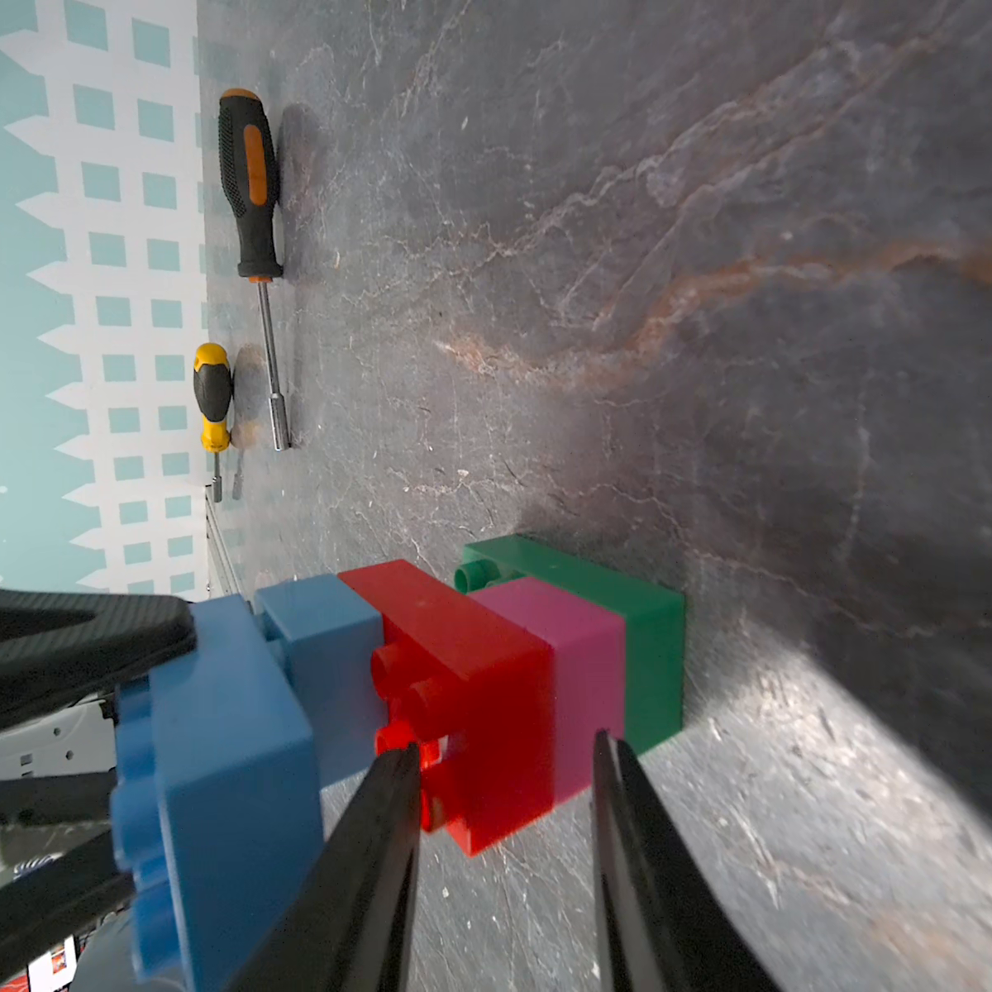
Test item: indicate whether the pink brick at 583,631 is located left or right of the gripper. right
